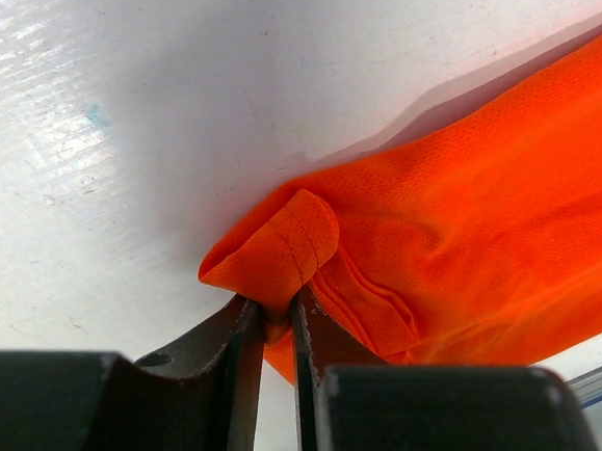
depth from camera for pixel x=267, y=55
roughly 0.104 metres
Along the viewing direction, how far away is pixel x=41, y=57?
roughly 0.090 metres
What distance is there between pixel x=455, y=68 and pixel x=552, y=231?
roughly 0.097 metres
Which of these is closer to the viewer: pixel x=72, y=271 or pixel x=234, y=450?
pixel x=234, y=450
